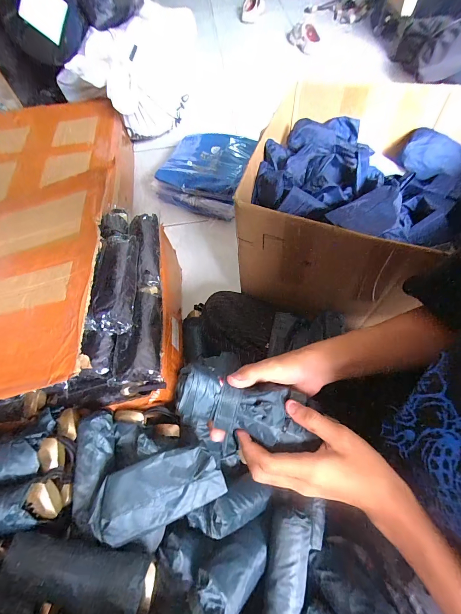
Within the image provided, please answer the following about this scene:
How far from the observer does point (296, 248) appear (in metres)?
0.441

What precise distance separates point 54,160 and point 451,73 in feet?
4.292

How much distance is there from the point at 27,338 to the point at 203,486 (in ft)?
0.968

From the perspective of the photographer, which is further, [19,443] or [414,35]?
[414,35]

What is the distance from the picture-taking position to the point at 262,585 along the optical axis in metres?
0.374

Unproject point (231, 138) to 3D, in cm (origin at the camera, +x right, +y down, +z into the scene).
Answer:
(0.3, -51.1, 85.6)

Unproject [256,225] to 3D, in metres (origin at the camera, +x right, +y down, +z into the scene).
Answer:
(0.041, -0.125, 0.435)

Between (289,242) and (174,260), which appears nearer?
(289,242)

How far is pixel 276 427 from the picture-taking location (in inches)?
10.53

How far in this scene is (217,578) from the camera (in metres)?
0.335

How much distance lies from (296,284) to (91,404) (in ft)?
1.282

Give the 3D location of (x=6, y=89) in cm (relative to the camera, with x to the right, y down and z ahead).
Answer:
(-77.4, -75.0, 97.6)

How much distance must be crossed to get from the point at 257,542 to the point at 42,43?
48.31 inches

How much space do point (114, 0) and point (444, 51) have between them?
105.1 centimetres

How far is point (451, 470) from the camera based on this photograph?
0.219 meters

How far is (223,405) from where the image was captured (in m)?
0.267

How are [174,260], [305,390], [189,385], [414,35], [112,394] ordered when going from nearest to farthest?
[189,385] → [305,390] → [112,394] → [174,260] → [414,35]

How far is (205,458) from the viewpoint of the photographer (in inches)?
14.70

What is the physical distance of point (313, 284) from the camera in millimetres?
491

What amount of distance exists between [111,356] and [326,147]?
56.2cm

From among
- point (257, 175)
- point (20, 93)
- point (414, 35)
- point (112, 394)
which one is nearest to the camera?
point (112, 394)

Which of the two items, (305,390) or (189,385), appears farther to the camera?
(305,390)

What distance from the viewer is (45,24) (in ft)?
2.333
